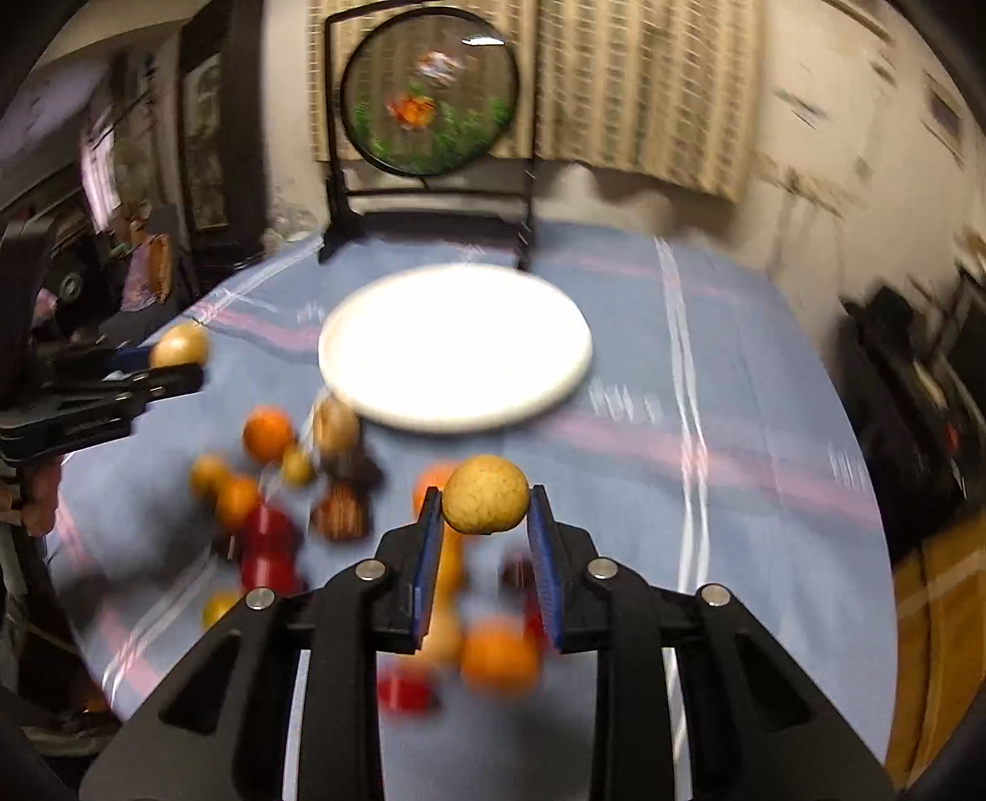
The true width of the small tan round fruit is 2.6 cm.
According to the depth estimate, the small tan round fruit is 10.8 cm from the camera.
